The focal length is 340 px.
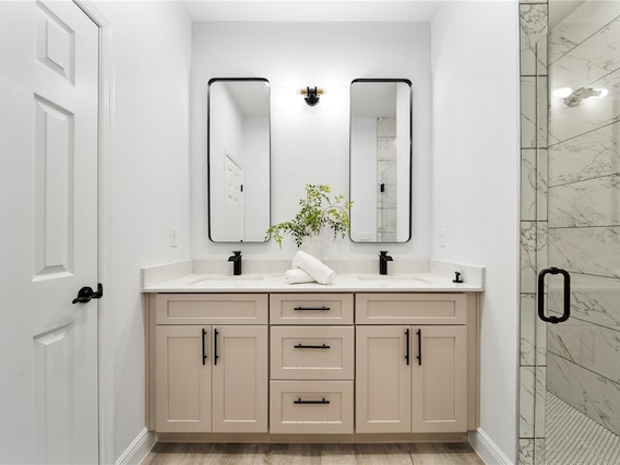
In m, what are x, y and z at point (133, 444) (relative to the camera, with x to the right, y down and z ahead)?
(-0.87, 1.04, 1.67)

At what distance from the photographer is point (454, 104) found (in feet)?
6.84

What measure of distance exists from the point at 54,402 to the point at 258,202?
62.5 inches

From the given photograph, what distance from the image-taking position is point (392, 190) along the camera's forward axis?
2439 mm

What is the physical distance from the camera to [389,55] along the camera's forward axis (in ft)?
8.07

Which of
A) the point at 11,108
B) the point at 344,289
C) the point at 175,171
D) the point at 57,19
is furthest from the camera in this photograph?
the point at 175,171

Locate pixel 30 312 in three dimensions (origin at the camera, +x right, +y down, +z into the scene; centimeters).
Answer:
(-89, 26, 108)

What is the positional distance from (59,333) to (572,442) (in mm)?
2259

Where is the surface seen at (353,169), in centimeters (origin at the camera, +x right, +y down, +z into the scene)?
(31, -46, 245)

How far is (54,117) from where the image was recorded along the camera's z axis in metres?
1.18

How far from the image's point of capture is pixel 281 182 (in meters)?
2.48

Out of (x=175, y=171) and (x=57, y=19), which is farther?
(x=175, y=171)

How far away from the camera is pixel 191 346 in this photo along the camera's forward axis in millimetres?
1816

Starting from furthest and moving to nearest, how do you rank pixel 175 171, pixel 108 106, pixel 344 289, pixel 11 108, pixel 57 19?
pixel 175 171
pixel 344 289
pixel 108 106
pixel 57 19
pixel 11 108

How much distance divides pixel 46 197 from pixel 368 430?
181cm

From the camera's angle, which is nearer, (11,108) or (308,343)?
(11,108)

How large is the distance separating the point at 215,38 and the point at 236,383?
2314 millimetres

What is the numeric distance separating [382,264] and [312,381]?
951 mm

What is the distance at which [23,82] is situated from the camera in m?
1.05

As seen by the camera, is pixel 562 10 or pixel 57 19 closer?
pixel 57 19

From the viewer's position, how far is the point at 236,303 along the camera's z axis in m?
1.83

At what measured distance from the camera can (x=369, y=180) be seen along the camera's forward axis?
96.2 inches

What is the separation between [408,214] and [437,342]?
3.15 feet
